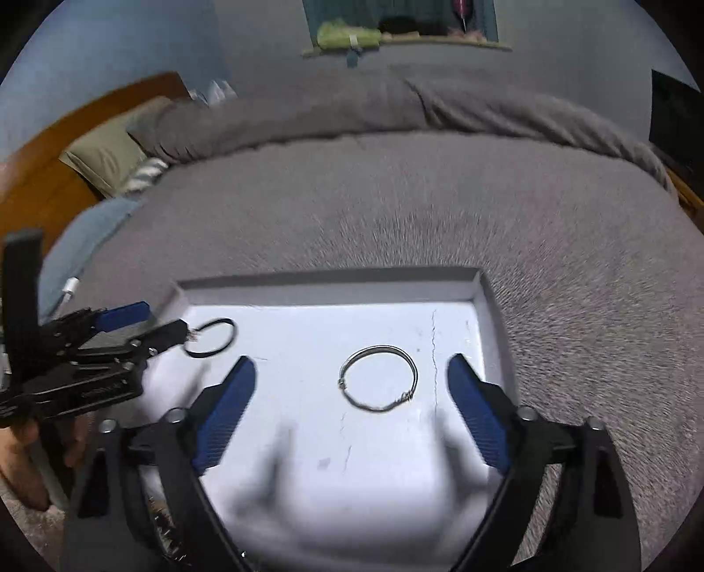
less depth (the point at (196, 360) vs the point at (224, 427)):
the point at (224, 427)
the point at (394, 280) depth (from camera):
7.6 inches
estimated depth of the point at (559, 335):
5.9 inches
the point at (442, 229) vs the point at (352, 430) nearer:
the point at (352, 430)
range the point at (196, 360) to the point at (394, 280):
7.1 inches
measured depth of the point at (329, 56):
58.8 inches
